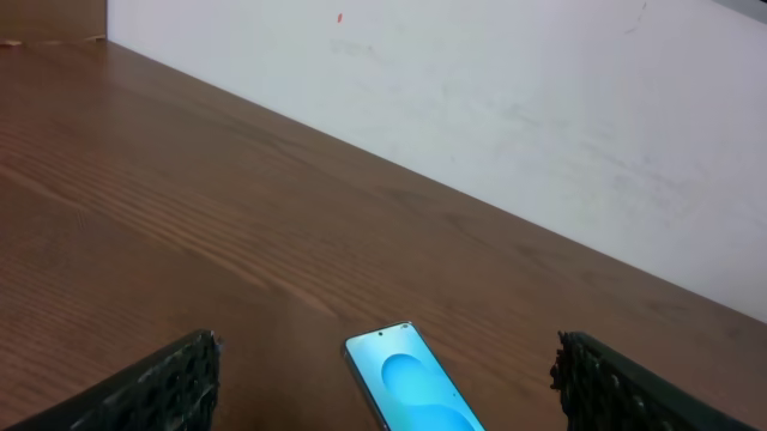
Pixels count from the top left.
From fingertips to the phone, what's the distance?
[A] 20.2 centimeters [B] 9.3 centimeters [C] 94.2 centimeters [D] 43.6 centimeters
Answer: A
